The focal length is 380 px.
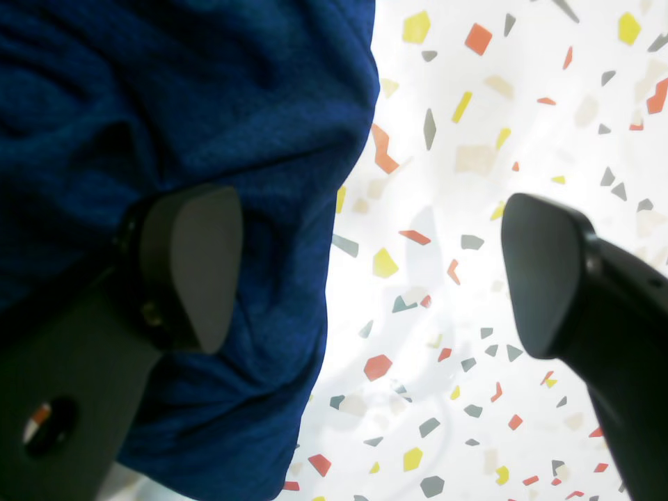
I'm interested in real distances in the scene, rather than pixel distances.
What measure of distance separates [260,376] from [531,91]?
6.22 inches

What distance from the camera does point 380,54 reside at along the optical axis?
14.1 cm

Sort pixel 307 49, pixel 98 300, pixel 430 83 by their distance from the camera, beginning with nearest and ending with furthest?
pixel 98 300, pixel 307 49, pixel 430 83

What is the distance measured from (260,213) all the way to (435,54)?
89 millimetres

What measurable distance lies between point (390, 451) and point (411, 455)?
12 mm

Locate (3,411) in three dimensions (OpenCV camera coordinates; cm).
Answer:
(-4.1, 2.0, 5.0)

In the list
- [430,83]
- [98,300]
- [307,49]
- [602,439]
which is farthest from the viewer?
[602,439]

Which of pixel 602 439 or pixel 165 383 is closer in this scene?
pixel 165 383

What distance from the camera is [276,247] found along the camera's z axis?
0.463 ft

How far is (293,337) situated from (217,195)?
3.19 inches

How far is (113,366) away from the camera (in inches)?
2.68

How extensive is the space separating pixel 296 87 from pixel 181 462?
0.482ft

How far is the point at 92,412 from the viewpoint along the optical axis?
64 mm

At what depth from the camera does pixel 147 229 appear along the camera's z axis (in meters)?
0.07

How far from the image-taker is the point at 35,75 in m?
0.12

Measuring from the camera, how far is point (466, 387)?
0.19m

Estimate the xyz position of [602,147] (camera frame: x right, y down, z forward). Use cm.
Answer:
(11.9, -4.6, 15.9)

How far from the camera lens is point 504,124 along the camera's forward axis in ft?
0.50

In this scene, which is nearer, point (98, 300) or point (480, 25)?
point (98, 300)

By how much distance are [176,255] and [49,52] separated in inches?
3.92

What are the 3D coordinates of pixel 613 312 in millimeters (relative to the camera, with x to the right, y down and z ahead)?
(47, 10, 60)

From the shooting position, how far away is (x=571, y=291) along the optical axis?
6.6cm
